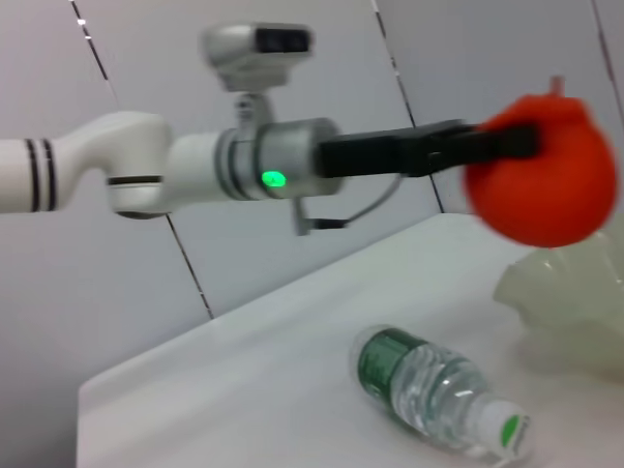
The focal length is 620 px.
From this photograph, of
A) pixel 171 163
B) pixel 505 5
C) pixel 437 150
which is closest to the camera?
pixel 437 150

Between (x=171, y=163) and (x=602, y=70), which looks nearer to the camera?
(x=171, y=163)

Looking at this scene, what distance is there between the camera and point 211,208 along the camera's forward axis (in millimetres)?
907

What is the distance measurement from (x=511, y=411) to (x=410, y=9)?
638mm

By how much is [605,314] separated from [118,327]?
2.080ft

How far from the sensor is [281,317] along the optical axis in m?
0.812

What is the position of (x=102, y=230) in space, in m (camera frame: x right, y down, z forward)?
(-0.284, -0.005, 0.863)

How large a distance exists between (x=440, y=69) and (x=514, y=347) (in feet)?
1.498

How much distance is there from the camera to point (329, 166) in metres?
0.447

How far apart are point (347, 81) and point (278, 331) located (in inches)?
15.87

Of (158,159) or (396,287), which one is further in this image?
(396,287)

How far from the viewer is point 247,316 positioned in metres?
0.867

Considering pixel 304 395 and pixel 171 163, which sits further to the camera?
pixel 304 395

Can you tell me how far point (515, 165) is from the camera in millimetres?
386

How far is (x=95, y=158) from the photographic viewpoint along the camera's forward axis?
52.3 centimetres

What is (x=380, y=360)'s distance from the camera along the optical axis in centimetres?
46.9

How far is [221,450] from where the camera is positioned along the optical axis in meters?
0.547

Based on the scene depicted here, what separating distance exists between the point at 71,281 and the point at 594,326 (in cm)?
66.0

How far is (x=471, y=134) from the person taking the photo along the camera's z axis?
1.295ft

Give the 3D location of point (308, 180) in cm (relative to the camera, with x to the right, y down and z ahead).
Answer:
(-0.2, -3.9, 45.5)

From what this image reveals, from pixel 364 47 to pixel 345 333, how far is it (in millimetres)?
471

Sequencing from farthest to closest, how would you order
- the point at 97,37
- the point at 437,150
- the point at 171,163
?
the point at 97,37
the point at 171,163
the point at 437,150

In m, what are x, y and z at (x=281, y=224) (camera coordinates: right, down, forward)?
(-0.045, -0.015, 0.944)
